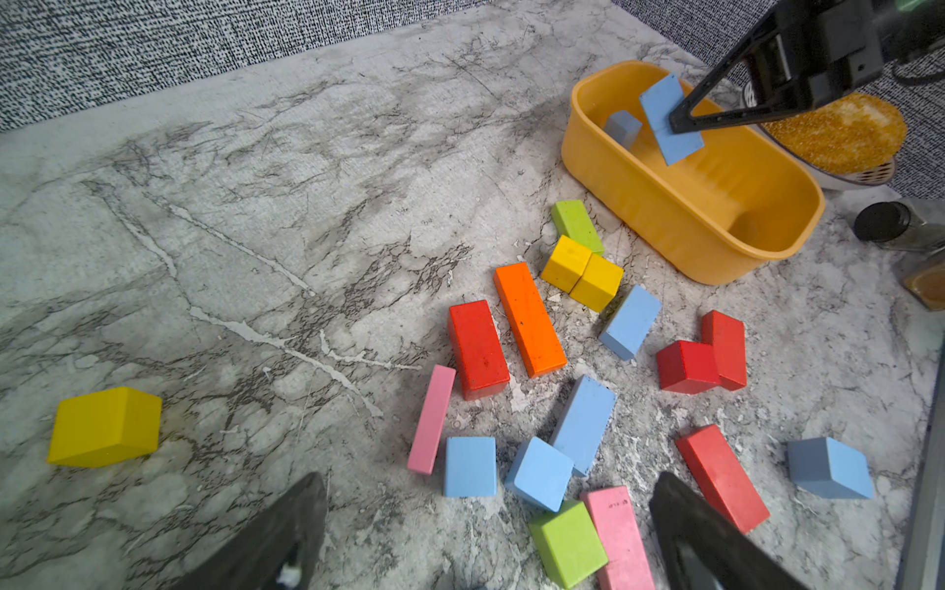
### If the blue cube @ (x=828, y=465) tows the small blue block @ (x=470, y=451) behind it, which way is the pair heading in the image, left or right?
right

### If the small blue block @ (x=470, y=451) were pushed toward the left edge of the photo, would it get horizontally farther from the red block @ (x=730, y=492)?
yes

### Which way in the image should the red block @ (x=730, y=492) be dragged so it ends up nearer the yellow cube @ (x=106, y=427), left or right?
left

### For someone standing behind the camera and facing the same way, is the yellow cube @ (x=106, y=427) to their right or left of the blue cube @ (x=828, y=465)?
left

